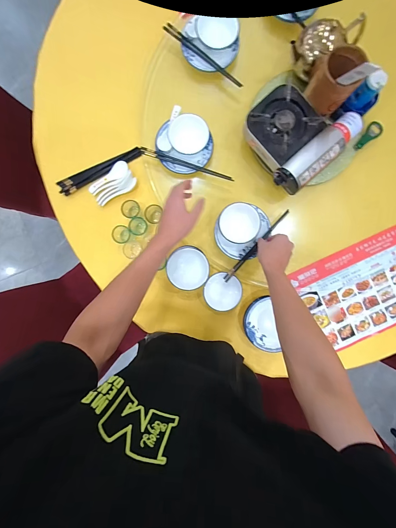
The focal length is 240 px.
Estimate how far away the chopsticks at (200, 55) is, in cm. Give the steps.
Opposite edges: (164, 25), (242, 86)
Physical size ≈ 28.3 cm
Size in the image = sqrt((242 - 164)^2 + (86 - 25)^2) = 99 px
Distance = focal length * physical size / size in the image = 240 * 28.3 / 99 = 68.6 cm
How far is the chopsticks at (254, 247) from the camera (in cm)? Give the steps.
Opposite edges: (288, 211), (224, 281)
Physical size ≈ 27.1 cm
Size in the image = sqrt((288 - 224)^2 + (281 - 211)^2) = 95 px
Distance = focal length * physical size / size in the image = 240 * 27.1 / 95 = 68.5 cm
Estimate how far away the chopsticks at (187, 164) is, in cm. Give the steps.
Opposite edges: (141, 147), (233, 181)
Physical size ≈ 28.2 cm
Size in the image = sqrt((233 - 141)^2 + (181 - 147)^2) = 98 px
Distance = focal length * physical size / size in the image = 240 * 28.2 / 98 = 69.1 cm
